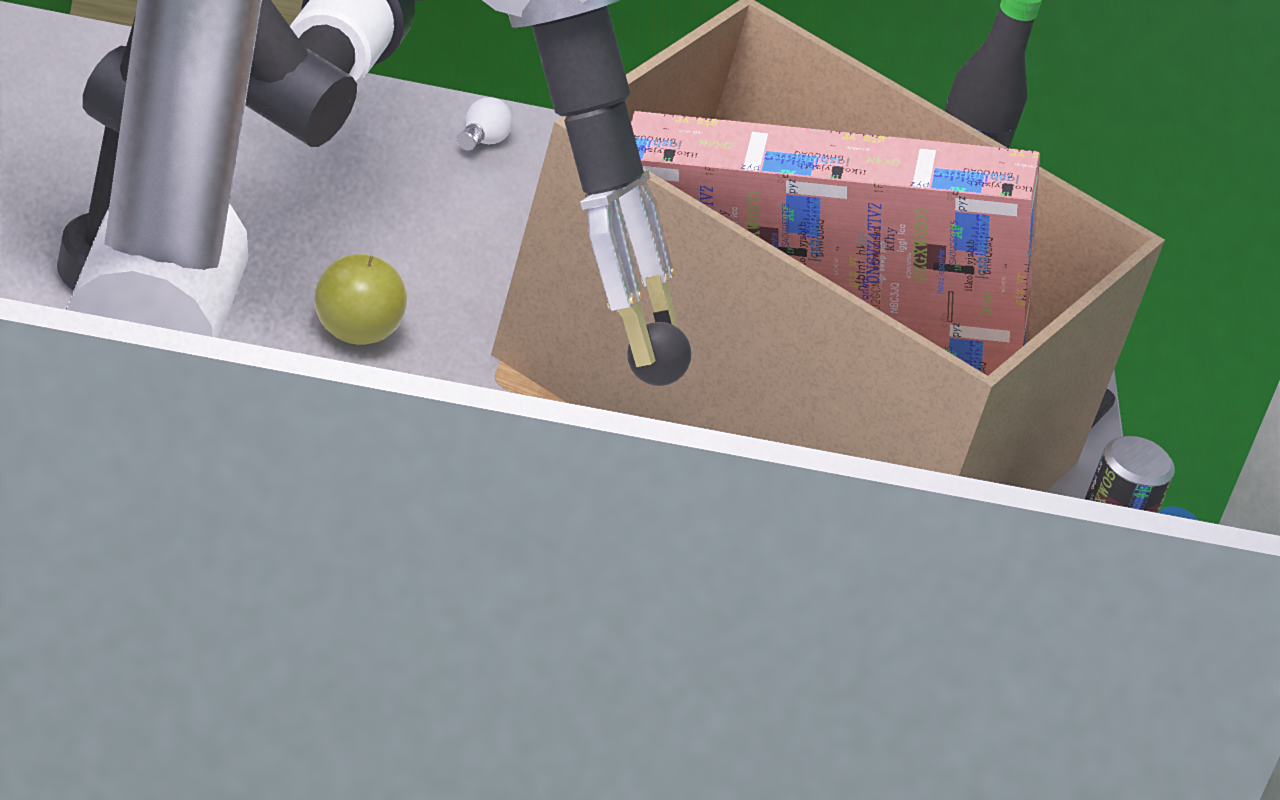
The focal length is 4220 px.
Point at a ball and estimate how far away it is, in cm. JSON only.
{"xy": [666, 355], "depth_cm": 279.3}
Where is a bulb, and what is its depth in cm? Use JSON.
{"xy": [485, 123], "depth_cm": 335.7}
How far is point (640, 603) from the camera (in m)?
2.699
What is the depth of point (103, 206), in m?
3.080
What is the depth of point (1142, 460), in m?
3.041
